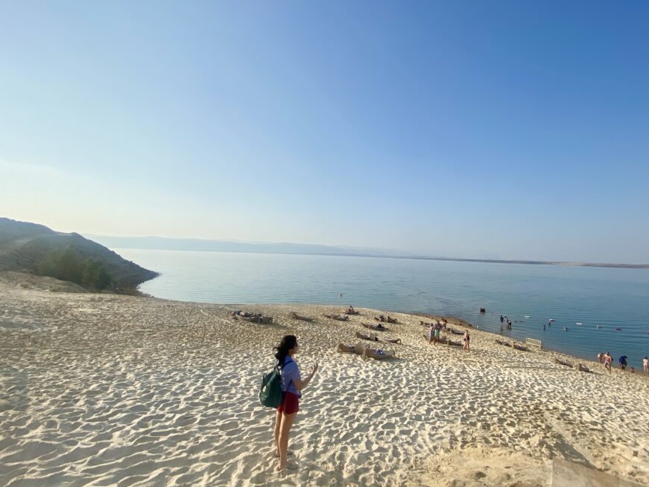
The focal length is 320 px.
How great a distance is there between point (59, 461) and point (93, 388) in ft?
10.5

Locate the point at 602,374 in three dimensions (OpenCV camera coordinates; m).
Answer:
(14.21, 6.74, 16.19)

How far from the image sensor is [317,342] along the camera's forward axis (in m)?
17.2

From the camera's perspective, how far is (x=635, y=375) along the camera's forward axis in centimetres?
1941

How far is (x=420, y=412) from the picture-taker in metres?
8.18

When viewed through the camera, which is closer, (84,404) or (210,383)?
(84,404)

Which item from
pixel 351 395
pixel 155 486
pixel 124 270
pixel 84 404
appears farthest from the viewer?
pixel 124 270

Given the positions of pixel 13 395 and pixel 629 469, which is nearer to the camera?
pixel 629 469

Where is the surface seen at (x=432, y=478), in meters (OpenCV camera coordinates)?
(1.82, 3.92, 5.43)

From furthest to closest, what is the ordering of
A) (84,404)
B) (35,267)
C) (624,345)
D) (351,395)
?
1. (35,267)
2. (624,345)
3. (351,395)
4. (84,404)

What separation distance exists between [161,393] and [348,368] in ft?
19.9

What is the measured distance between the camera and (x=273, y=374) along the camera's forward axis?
5.14m

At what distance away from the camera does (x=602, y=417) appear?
343 inches

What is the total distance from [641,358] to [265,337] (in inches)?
1282

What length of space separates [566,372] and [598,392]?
3.89m

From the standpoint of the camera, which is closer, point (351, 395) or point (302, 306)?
point (351, 395)

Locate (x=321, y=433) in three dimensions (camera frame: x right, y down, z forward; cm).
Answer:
(-3, 394, 679)

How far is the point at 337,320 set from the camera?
29187mm

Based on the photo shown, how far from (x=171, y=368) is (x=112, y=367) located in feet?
5.23

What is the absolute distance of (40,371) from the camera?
881cm

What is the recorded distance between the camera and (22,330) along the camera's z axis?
12.5m

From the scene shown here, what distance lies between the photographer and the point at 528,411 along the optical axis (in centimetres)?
872

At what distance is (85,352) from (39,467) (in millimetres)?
6938
